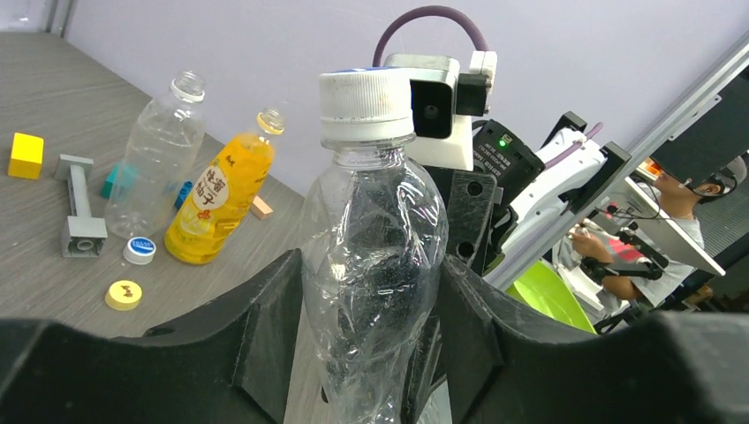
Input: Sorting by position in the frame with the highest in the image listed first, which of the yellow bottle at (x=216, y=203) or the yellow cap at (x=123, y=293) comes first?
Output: the yellow bottle
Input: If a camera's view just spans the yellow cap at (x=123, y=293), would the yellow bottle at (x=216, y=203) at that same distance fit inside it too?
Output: no
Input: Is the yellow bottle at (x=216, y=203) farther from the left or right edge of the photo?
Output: right
